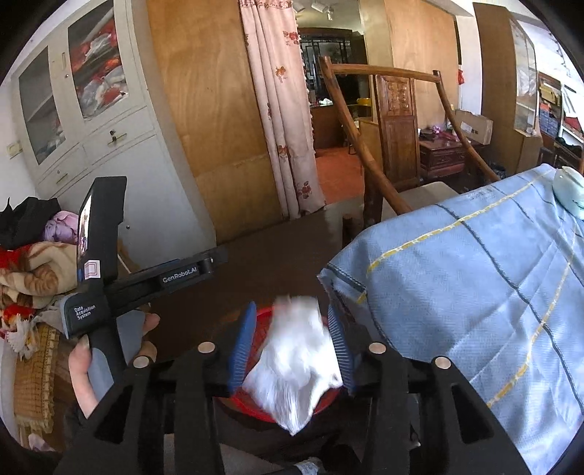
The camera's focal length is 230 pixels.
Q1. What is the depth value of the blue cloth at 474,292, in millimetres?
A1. The blue cloth at 474,292 appears at a camera distance of 145 mm.

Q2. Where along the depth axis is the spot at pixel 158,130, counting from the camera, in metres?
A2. From the viewpoint of this photo, the spot at pixel 158,130 is 0.774 m away.

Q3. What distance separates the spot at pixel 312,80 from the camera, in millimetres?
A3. Measured from the camera, the spot at pixel 312,80 is 2792 mm away.

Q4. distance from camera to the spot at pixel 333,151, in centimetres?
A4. The camera sees the spot at pixel 333,151 at a depth of 280.9 cm.

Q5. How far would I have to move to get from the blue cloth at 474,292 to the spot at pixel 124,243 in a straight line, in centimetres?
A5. As the crow flies, the blue cloth at 474,292 to the spot at pixel 124,243 is 139.7 cm.

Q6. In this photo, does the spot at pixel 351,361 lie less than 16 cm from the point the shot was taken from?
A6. Yes.

